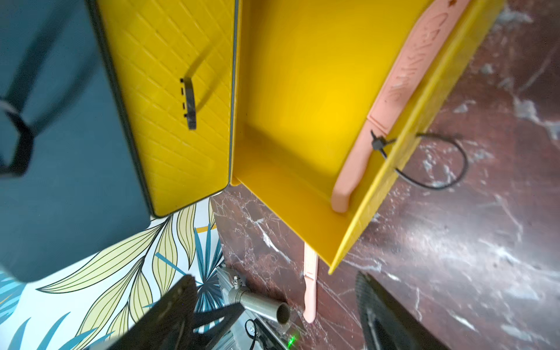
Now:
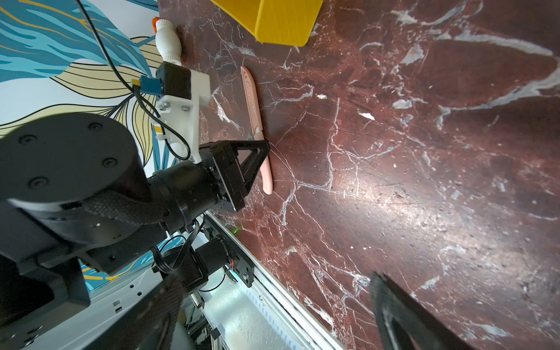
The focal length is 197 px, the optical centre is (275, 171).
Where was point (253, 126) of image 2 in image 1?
[306, 270]
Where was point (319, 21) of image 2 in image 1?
[380, 212]
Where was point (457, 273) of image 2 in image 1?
out of view
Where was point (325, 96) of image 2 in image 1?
[398, 279]
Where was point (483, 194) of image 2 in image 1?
out of view
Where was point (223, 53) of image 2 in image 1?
hidden
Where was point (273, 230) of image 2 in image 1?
out of view
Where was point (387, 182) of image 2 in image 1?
out of view
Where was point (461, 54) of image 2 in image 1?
out of view
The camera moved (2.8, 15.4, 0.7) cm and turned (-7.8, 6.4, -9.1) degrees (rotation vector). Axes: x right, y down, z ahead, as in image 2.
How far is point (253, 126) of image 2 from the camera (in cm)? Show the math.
Match in image 1: (306, 270)
Lens distortion: small, but non-square pixels can throw off triangulation
Estimated depth ≈ 28.3 cm
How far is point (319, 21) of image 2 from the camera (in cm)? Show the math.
Match in image 1: (380, 212)
Lens distortion: small, but non-square pixels can throw off triangulation
Estimated depth ≈ 18.3 cm
